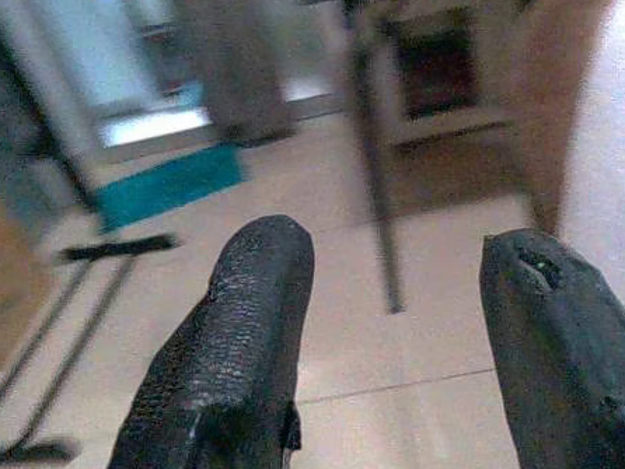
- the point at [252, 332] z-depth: 7 centimeters
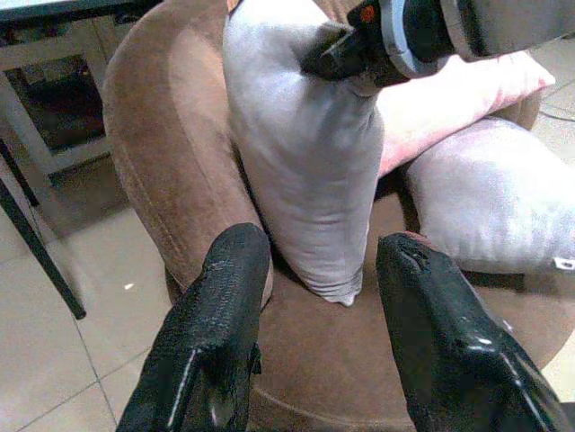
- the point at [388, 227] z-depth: 66 centimeters
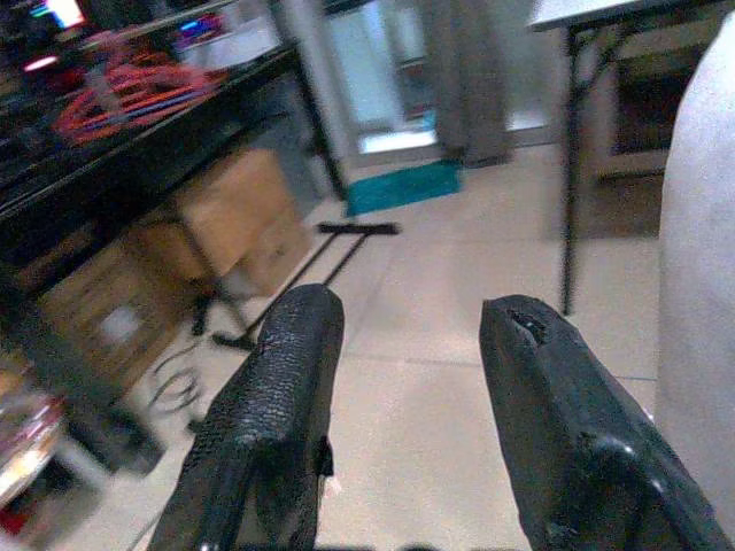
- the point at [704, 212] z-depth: 26 centimeters
